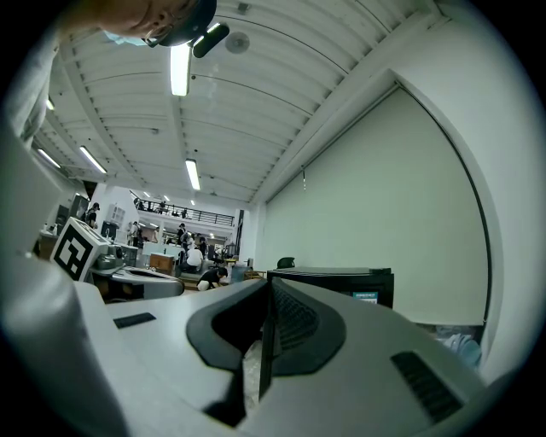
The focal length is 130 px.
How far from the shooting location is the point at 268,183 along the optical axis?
2900mm

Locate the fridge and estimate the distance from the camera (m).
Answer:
(341,283), 0.308 m

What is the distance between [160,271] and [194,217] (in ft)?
8.29

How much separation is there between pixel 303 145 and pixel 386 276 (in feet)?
6.37

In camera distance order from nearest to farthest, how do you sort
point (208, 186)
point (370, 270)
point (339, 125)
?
1. point (370, 270)
2. point (339, 125)
3. point (208, 186)

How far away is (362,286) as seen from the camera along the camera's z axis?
0.28 meters

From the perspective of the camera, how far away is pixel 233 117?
157.3cm

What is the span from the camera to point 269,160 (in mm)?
2458

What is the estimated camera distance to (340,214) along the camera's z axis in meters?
1.27

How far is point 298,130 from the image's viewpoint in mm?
1759

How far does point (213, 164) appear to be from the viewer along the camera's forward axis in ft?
8.48

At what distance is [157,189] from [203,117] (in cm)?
330.2

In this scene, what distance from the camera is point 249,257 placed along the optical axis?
11.570 feet

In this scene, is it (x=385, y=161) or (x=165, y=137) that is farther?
(x=165, y=137)

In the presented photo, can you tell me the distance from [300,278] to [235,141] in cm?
234.9

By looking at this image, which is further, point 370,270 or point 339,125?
point 339,125

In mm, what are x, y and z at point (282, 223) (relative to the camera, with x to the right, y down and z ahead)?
(201, 124, 2457)

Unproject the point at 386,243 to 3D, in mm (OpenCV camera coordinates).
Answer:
(884, 208, 791)
